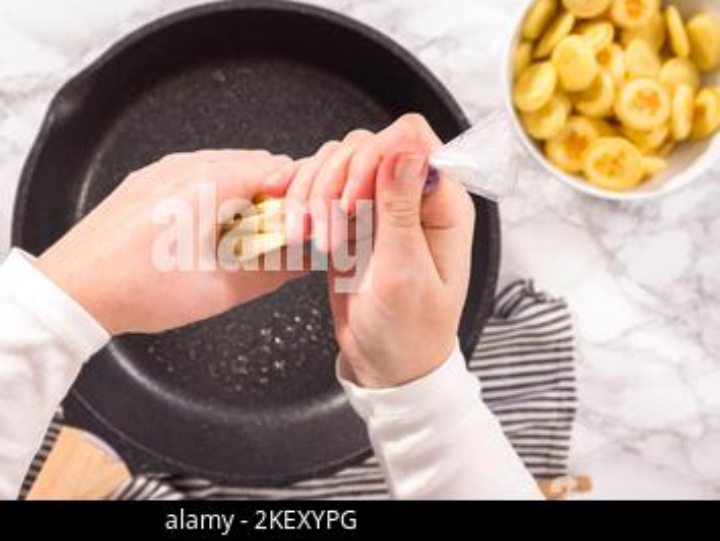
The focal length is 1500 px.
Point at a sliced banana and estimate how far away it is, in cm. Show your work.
Location: (613, 163)
Opposite edges: (584, 155), (641, 173)
Size in the image = sqrt((641 - 584)^2 + (173 - 155)^2) = 60 px
True size ≈ 3.6 cm
Distance = focal length * true size / size in the image = 1500 * 3.6 / 60 = 90.0 cm
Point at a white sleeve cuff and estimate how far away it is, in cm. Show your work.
Location: (420, 393)
Opposite edges: (352, 403), (476, 385)
Size in the image = sqrt((476 - 352)^2 + (403 - 385)^2) = 125 px
True size ≈ 6.7 cm
Distance = focal length * true size / size in the image = 1500 * 6.7 / 125 = 80.4 cm
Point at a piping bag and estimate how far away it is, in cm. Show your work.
Location: (450, 159)
Opposite edges: (222, 241), (511, 147)
Size in the image = sqrt((511 - 222)^2 + (241 - 147)^2) = 304 px
True size ≈ 15.8 cm
Distance = focal length * true size / size in the image = 1500 * 15.8 / 304 = 78.0 cm
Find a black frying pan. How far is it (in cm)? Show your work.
Location: (265, 342)
Opposite edges: (220, 481), (241, 1)
Size in the image = sqrt((241 - 220)^2 + (481 - 1)^2) = 480 px
True size ≈ 31.1 cm
Distance = focal length * true size / size in the image = 1500 * 31.1 / 480 = 97.2 cm
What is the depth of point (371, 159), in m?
0.774
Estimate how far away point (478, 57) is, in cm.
96.0
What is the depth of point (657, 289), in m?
0.968
